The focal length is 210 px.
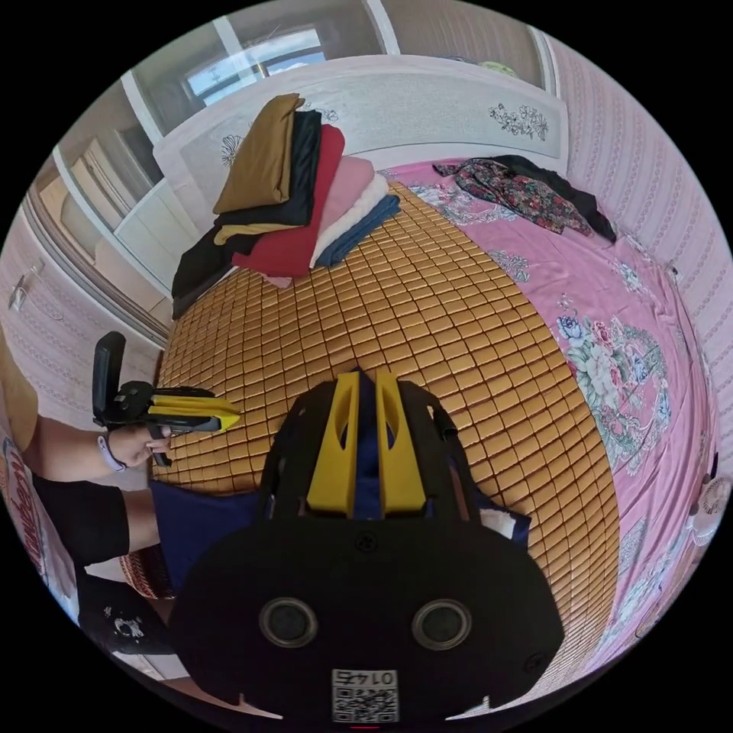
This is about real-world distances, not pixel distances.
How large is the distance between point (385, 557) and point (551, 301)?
19.55 inches

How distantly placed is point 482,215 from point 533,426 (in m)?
0.571

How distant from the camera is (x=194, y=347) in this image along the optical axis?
1.333 ft

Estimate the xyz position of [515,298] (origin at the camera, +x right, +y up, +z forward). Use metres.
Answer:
(0.276, 0.138, 0.330)

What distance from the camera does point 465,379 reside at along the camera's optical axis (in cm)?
28.8

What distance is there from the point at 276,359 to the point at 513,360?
1.273 feet

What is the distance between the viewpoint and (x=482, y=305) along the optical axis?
33.3 cm

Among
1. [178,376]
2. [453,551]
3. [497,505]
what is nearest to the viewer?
[453,551]

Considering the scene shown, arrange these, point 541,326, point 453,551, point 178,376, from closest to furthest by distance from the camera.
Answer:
1. point 453,551
2. point 541,326
3. point 178,376

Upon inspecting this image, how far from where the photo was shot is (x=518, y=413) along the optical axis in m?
0.257

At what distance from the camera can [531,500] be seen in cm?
20.6

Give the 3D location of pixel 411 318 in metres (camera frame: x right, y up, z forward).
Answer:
(0.074, 0.089, 0.342)

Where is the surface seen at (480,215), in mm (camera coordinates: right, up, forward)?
(322, 445, 460)

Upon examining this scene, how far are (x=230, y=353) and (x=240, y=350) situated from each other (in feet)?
0.093

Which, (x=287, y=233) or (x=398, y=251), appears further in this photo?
(x=398, y=251)

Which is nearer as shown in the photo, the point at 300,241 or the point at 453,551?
the point at 453,551

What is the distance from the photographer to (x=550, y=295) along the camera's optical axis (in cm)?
32.5

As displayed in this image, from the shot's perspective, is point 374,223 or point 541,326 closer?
point 541,326

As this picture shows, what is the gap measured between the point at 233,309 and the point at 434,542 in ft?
1.766

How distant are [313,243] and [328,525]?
432mm

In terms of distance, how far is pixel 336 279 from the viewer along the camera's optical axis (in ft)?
1.342

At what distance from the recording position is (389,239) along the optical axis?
1.458 feet

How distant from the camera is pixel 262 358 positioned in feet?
1.177
